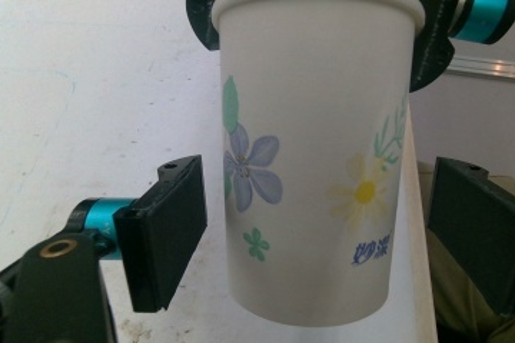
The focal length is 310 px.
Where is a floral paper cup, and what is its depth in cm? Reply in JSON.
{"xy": [311, 156], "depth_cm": 7.8}
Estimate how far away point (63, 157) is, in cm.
25.8
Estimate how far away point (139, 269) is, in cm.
7.3
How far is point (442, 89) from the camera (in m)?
1.034
